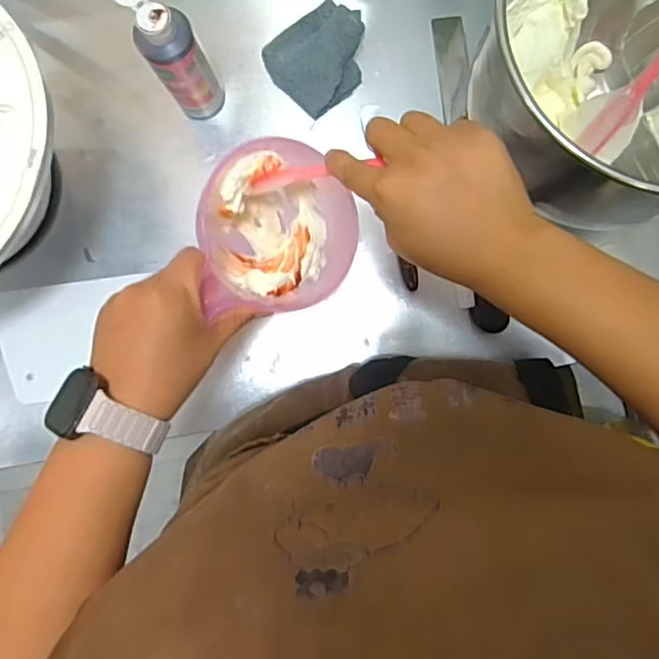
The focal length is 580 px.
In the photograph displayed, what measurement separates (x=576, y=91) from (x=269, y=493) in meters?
0.47

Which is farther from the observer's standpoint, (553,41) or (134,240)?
(134,240)

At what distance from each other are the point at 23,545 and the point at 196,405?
0.40 m

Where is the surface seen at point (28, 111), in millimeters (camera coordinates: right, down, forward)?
(-218, -160, 420)

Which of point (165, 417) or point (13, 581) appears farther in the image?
point (165, 417)

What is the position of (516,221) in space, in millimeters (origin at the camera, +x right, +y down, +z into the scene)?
(103, -61, 310)

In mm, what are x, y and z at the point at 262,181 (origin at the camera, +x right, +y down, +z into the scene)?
(-49, -110, 423)

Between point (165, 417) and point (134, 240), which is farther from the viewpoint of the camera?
point (134, 240)

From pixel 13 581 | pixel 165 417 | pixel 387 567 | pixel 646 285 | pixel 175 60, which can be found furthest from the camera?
pixel 175 60

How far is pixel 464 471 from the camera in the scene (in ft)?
0.91

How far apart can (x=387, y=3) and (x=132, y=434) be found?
2.229ft

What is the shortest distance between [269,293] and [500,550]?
0.910 feet

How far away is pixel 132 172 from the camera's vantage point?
0.57 metres

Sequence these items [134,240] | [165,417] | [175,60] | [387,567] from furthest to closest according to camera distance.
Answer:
1. [134,240]
2. [175,60]
3. [165,417]
4. [387,567]

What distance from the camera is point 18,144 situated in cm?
41.9

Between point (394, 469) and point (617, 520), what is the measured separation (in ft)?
0.34

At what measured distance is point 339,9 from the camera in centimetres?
54.0

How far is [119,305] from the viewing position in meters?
0.37

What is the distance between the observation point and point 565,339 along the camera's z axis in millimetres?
313

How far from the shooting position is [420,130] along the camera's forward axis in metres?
0.33

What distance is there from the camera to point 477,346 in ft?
1.77

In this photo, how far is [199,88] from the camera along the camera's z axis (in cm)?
51.0
